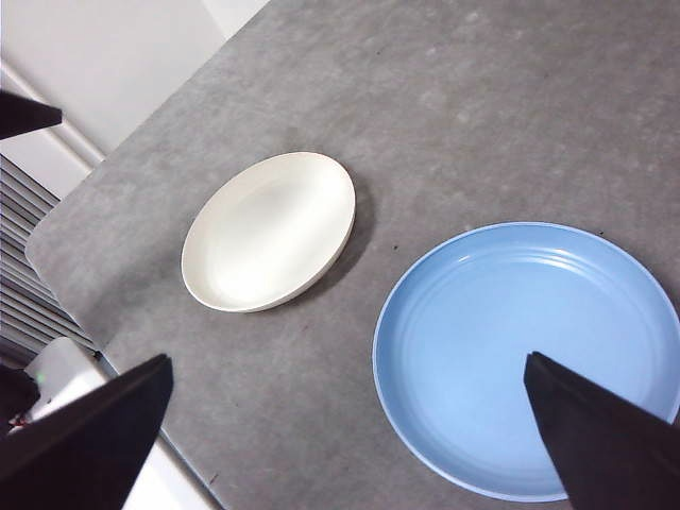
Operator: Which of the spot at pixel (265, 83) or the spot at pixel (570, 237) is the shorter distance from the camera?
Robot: the spot at pixel (570, 237)
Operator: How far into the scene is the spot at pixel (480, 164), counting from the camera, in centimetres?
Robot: approximately 45.0 cm
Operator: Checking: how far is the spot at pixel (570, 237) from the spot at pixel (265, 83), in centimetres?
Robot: approximately 49.8 cm
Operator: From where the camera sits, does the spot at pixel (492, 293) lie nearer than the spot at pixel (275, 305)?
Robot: yes
